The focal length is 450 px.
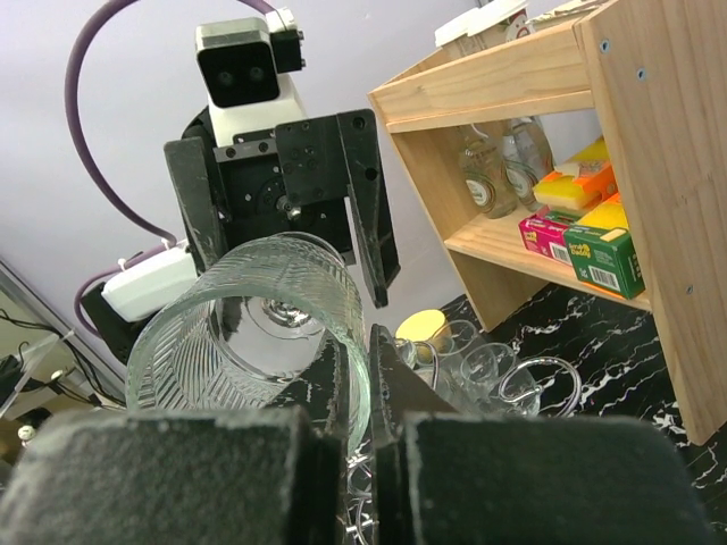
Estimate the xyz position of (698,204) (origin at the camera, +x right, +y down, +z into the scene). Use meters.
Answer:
(0.300, -0.066, 0.399)

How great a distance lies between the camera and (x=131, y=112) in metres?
0.771

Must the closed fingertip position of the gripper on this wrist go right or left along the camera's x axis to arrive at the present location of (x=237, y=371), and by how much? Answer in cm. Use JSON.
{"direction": "left", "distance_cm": 4.4}

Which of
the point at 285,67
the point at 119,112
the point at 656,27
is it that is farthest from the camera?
the point at 119,112

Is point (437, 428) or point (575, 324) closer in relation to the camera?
point (437, 428)

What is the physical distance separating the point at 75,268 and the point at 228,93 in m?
0.746

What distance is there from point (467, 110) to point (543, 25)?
0.107 meters

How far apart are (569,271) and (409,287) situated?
507 mm

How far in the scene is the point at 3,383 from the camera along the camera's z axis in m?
0.808

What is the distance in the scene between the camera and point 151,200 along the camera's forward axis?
0.827 metres

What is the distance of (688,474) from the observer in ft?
0.103

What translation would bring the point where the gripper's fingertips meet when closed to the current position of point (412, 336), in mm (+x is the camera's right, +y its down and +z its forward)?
(92, 100, 744)

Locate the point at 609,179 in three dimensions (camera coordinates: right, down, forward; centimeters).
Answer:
(27.4, -11.0, 50.1)

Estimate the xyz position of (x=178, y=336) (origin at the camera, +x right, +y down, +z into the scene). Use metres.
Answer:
(-0.060, 0.019, 0.140)

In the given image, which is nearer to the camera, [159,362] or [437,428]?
[437,428]

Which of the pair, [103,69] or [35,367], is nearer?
[103,69]

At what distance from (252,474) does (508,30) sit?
55.7cm

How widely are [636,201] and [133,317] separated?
0.537 metres

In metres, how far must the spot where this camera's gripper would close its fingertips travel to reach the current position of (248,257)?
0.047

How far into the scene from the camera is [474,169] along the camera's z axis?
696mm

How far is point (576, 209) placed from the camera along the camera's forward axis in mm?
504

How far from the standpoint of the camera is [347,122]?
259 mm

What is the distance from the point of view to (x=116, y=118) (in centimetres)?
76.9

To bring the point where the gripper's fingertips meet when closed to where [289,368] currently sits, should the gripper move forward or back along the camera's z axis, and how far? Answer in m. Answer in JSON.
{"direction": "forward", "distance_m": 0.023}

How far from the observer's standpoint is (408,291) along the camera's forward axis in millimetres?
1009

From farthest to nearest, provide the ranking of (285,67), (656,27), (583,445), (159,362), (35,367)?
(35,367) > (656,27) > (285,67) > (159,362) > (583,445)

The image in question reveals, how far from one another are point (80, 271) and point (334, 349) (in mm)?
903
